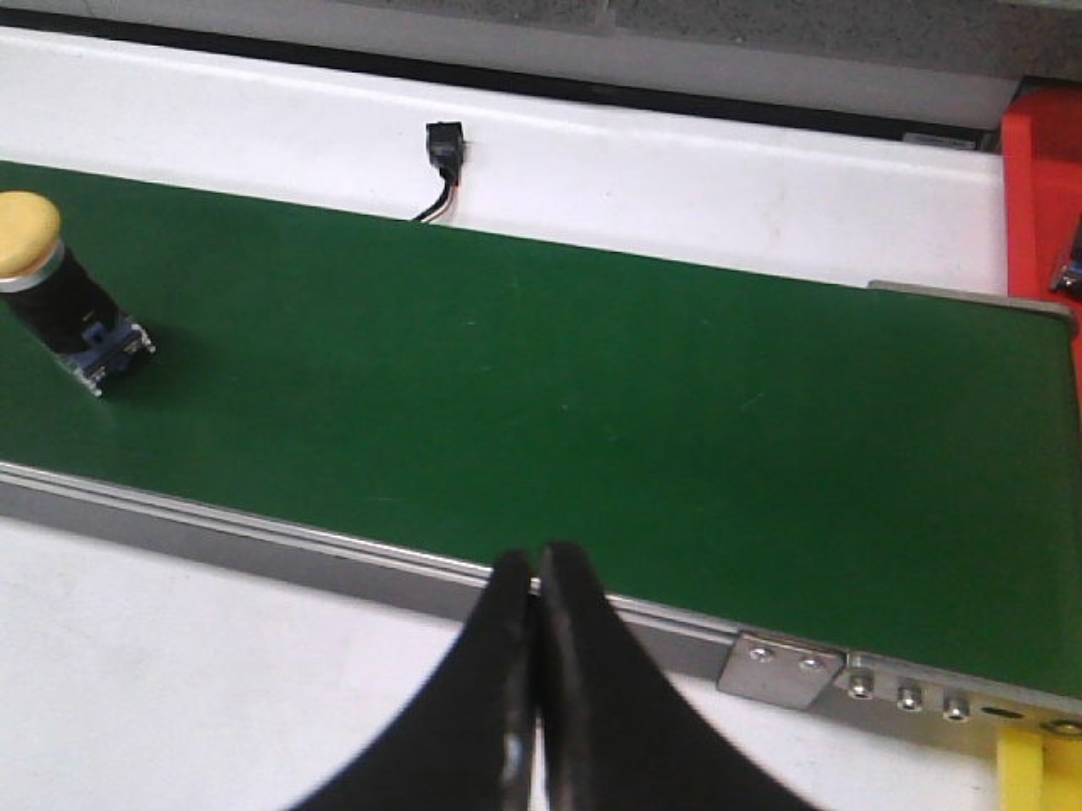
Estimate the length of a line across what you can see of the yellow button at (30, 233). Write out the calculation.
True span ~ 2.7 cm
Endpoints: (30, 193), (30, 271)
Span in the image = 271 - 193 = 78 px
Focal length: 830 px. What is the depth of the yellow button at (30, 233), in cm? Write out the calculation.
Distance = focal length * true span / span in the image = 830 * 2.7 / 78 = 28.7 cm
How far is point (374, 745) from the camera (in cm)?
6.9
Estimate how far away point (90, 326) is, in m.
0.31
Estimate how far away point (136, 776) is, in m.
0.32
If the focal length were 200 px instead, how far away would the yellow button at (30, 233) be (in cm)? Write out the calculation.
Distance = focal length * true span / span in the image = 200 * 2.7 / 78 = 6.9 cm
